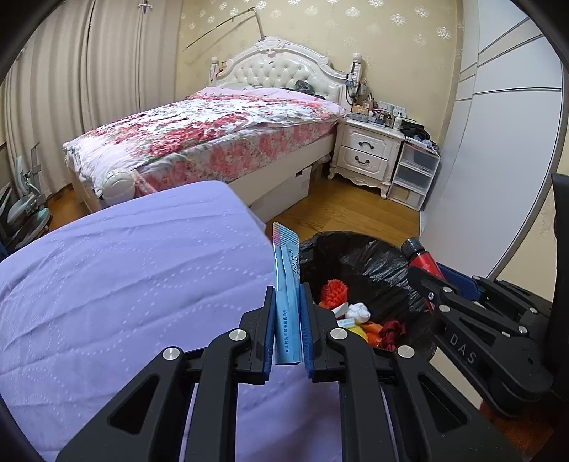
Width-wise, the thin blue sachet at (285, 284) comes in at 0.5 in.
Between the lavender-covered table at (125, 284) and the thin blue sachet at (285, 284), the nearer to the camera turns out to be the thin blue sachet.
